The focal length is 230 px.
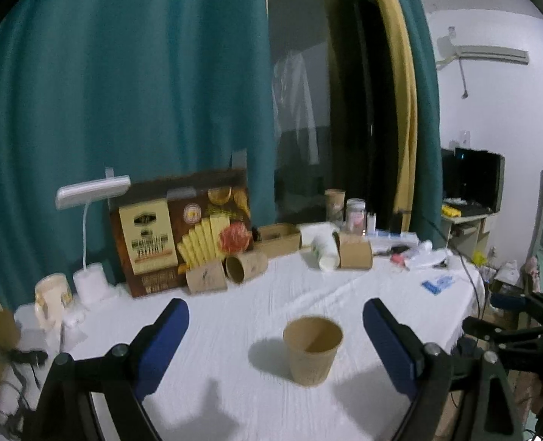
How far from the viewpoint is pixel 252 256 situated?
52.9 cm

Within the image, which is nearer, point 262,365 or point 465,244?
point 262,365

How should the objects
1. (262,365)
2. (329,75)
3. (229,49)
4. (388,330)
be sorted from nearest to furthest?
1. (388,330)
2. (262,365)
3. (229,49)
4. (329,75)

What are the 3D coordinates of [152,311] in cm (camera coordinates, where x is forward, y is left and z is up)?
(41.1, 25.0, -18.6)

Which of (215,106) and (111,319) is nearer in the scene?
(111,319)

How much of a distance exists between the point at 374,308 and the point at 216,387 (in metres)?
0.275

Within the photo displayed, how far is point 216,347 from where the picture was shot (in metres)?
0.327

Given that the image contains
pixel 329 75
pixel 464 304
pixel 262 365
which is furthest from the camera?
pixel 329 75

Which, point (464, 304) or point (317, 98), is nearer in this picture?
point (464, 304)

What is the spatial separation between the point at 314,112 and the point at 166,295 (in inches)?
42.85

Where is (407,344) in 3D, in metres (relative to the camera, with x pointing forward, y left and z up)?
(0.065, -0.050, -0.045)

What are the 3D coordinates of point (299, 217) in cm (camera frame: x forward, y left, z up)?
(117.9, -14.3, 1.6)

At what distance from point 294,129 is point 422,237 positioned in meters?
0.869

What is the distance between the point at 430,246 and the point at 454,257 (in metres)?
0.094

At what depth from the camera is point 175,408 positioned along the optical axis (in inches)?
8.21

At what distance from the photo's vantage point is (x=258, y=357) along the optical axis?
308 millimetres

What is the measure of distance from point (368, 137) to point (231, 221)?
87.5 centimetres

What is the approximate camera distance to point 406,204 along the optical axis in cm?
101.8

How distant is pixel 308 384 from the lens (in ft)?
0.813

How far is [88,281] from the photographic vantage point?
1.313 feet

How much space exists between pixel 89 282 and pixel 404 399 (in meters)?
0.635

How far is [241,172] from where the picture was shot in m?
0.528

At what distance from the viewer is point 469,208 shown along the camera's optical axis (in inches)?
43.45
